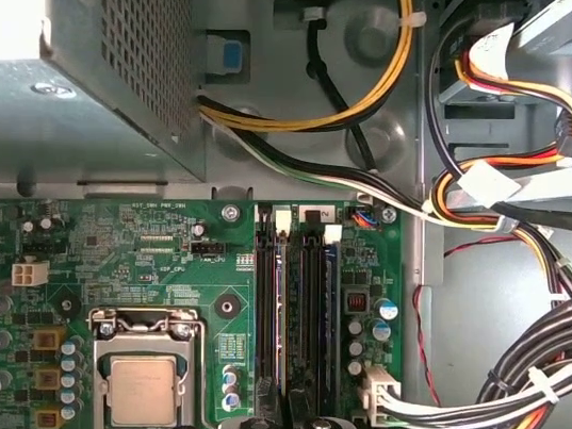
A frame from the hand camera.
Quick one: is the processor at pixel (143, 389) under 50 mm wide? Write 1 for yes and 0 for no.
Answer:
1
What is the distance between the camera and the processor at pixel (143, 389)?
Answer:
I'd say 0.190 m.
